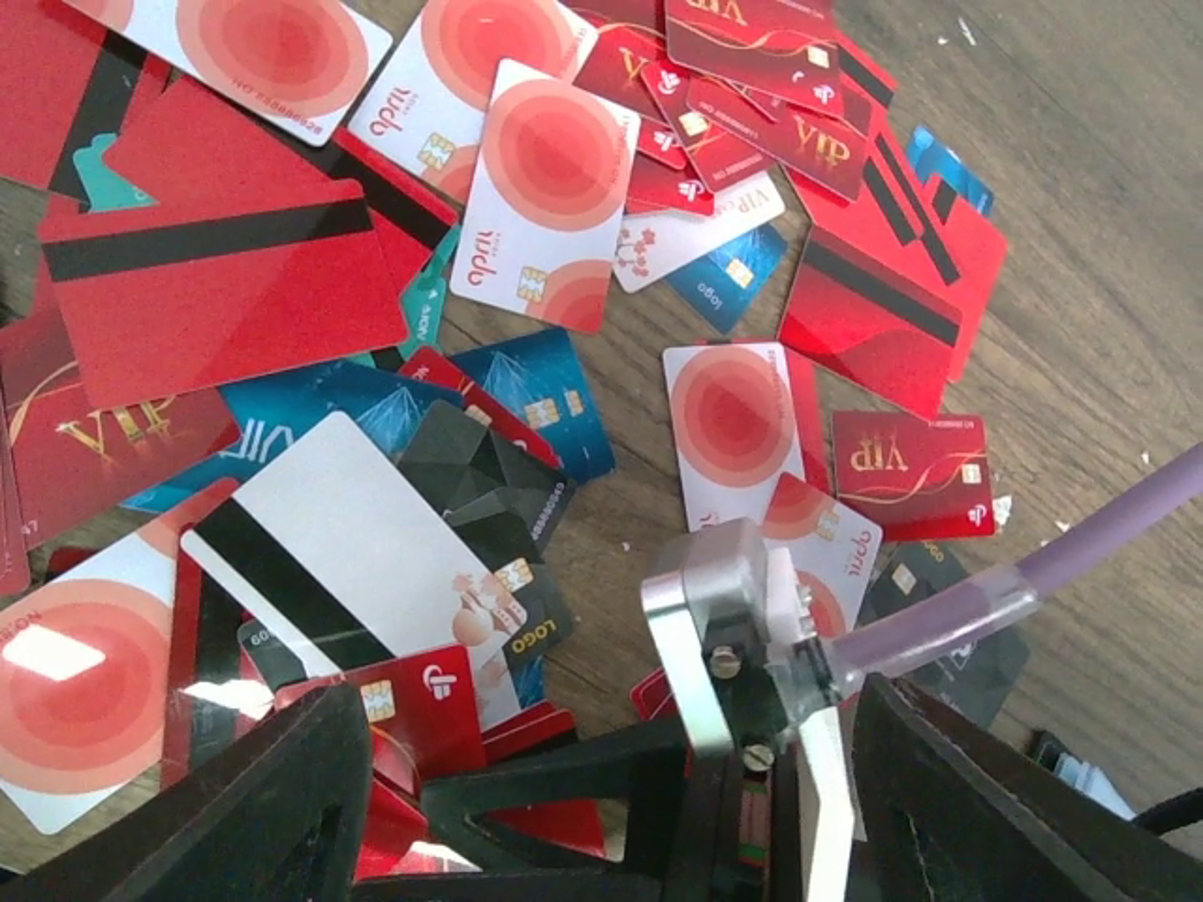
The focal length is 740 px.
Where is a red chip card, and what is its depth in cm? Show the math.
Pixel: (181, 295)
Opposite edges: (205, 202), (244, 379)
Span in the image = √((244 − 205)² + (379 − 202)²) = 181 px
Actual span ≈ 5.3 cm
Depth = focal length × actual span / span in the image = 740 × 5.3 / 181 = 21.7 cm
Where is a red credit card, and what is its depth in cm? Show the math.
Pixel: (724, 160)
Opposite edges: (643, 71), (744, 177)
Span in the image = √((744 − 643)² + (177 − 71)²) = 146 px
Actual span ≈ 5.5 cm
Depth = focal length × actual span / span in the image = 740 × 5.5 / 146 = 27.9 cm
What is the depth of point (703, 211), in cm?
28.0
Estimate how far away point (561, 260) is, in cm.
25.6
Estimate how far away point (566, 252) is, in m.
0.257
